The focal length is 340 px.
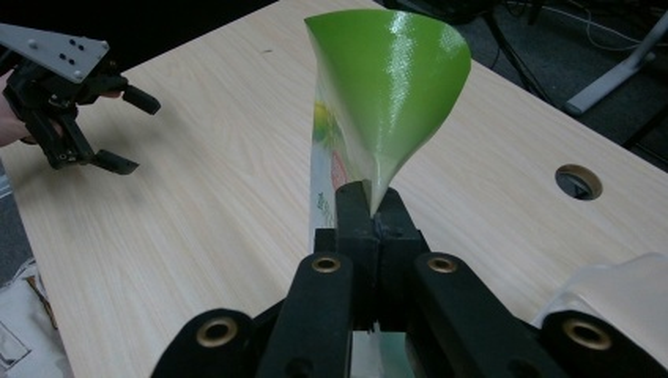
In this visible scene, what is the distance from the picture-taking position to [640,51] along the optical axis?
1259mm

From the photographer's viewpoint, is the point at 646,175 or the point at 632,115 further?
the point at 632,115

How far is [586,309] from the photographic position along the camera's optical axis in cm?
26.5

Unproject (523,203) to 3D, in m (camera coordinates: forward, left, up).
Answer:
(0.374, -0.209, -0.017)

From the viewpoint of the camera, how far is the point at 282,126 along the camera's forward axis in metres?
0.447

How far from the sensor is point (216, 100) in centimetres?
48.1

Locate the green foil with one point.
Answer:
(386, 87)

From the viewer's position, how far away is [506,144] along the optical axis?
0.419m

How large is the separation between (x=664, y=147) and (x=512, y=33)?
0.739 meters

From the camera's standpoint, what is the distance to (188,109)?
47.3cm

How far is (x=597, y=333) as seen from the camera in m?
0.056

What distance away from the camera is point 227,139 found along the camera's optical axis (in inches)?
17.35

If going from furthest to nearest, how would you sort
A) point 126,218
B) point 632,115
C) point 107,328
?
point 632,115, point 126,218, point 107,328

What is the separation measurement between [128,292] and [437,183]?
1.132 ft

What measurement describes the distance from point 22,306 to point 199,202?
0.195m

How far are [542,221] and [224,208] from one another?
0.346m

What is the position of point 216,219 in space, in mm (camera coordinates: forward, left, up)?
(379, 129, -34)

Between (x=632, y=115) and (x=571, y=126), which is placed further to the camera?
(x=632, y=115)
